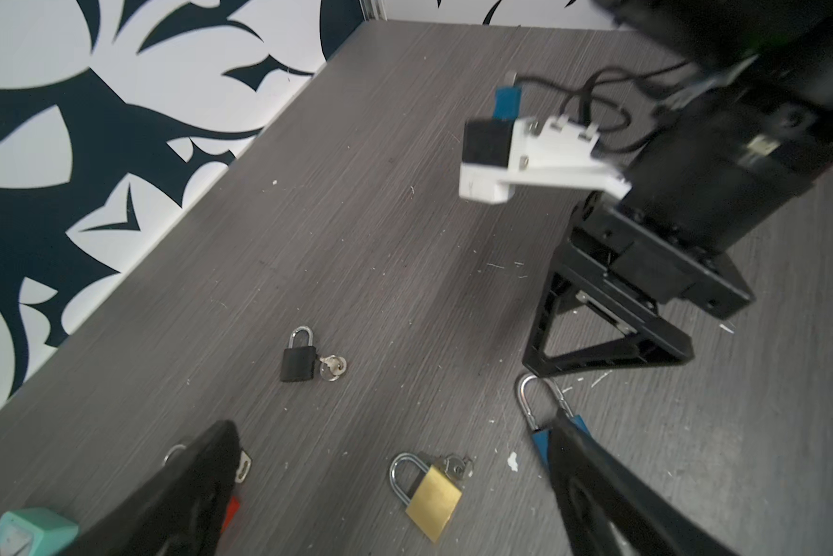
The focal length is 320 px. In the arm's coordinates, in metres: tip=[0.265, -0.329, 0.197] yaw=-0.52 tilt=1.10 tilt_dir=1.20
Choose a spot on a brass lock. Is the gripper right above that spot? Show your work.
Brass lock: at (432, 503)
Spot straight below the gripper: (453, 475)
Offset right in the picture ≈ -0.016 m
Offset up in the picture ≈ -0.016 m
Picture right, in the arm's axes = (cos(yaw), sin(yaw)) = (cos(-0.52), sin(-0.52)) = (0.868, -0.497)
Picture up, in the arm's axes = (-sin(yaw), cos(yaw)) = (0.497, 0.868)
Move = offset right × picture right + offset up × picture up = -0.016 × (0.868, -0.497) + (-0.016) × (0.497, 0.868) = (-0.022, -0.006) m
Goal = tip + move = (0.265, -0.329) + (-0.022, -0.006) = (0.243, -0.335) m
Length of the move = √((-0.022)² + (-0.006)²) = 0.023 m
Lined up (within 0.02 m)? 0.023 ≥ 0.02, so no
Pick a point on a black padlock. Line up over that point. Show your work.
Black padlock: at (300, 357)
Spot straight below the gripper: (453, 475)
Offset right in the picture ≈ -0.135 m
Offset up in the picture ≈ 0.092 m
Picture right, in the arm's axes = (cos(yaw), sin(yaw)) = (cos(-0.52), sin(-0.52)) = (0.868, -0.497)
Picture up, in the arm's axes = (-sin(yaw), cos(yaw)) = (0.497, 0.868)
Move = offset right × picture right + offset up × picture up = -0.135 × (0.868, -0.497) + 0.092 × (0.497, 0.868) = (-0.071, 0.147) m
Goal = tip + move = (0.265, -0.329) + (-0.071, 0.147) = (0.194, -0.182) m
Length of the move = √((-0.071)² + 0.147²) = 0.163 m
Lined up before moving (within 0.02 m)? 0.163 ≥ 0.02, so no
